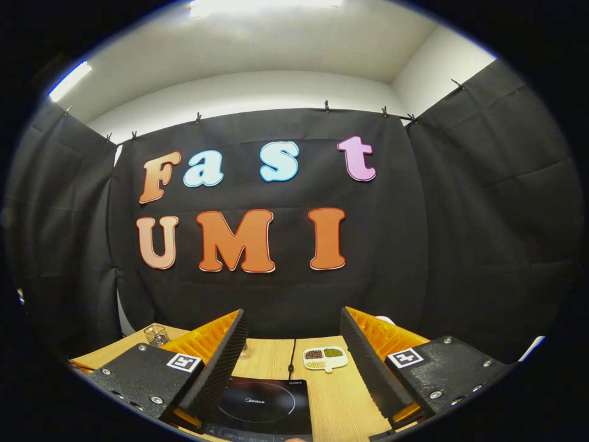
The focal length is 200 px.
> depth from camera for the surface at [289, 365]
About 53 cm.
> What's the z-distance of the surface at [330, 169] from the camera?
Somewhere near 97 cm.
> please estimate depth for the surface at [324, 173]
Approximately 96 cm.
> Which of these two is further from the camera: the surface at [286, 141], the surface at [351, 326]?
I'd go with the surface at [286, 141].
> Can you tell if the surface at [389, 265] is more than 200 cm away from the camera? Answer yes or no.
No.
